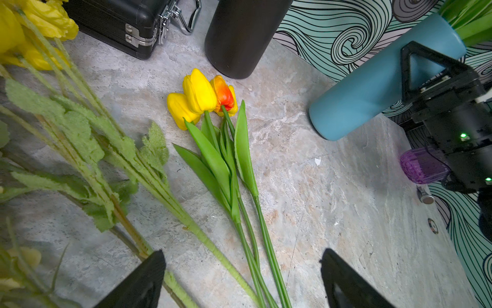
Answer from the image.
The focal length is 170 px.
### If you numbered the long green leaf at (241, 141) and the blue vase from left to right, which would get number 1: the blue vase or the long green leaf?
the long green leaf

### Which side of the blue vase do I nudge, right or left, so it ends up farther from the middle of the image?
left

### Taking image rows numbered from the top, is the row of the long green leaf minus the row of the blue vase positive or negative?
positive

